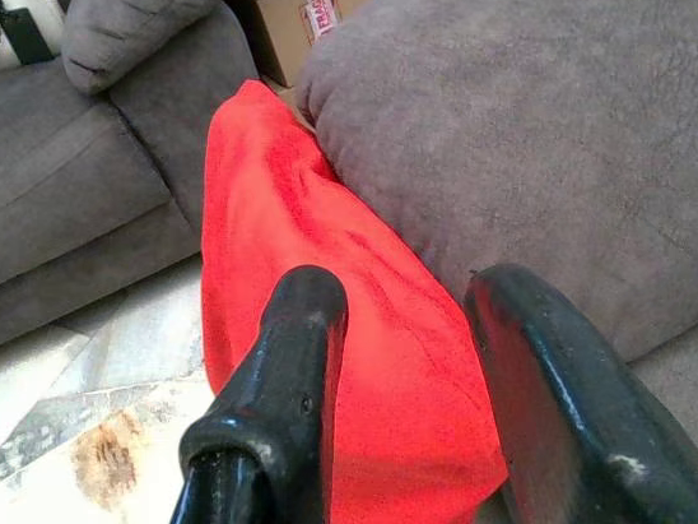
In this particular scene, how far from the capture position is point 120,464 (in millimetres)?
821

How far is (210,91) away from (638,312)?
2.436 feet

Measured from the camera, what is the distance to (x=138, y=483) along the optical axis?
31.06 inches

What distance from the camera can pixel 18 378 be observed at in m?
1.021

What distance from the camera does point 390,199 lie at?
0.884 feet

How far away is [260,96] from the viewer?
43.3 cm

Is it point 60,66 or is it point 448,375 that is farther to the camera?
point 60,66

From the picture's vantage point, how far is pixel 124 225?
2.959 feet

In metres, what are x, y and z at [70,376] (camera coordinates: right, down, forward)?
(-0.541, 0.222, 0.986)

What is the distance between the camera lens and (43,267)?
2.949 ft

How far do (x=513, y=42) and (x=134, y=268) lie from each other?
87.1 cm

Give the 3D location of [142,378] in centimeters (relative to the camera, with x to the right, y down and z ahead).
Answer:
(-37.9, 21.2, 93.3)

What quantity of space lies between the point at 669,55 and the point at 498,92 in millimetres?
82

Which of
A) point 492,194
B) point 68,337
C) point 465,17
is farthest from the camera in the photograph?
point 68,337

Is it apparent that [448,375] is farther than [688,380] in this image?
No

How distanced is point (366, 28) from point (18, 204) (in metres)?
0.715

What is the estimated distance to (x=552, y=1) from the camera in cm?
27.0

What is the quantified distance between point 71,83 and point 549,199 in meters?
0.771

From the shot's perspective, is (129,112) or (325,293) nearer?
(325,293)

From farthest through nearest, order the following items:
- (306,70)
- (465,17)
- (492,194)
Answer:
(306,70)
(465,17)
(492,194)

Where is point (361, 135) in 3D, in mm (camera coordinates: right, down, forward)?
(6, -70, 286)

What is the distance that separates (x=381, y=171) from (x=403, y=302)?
85 millimetres

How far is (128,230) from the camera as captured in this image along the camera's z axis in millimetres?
915
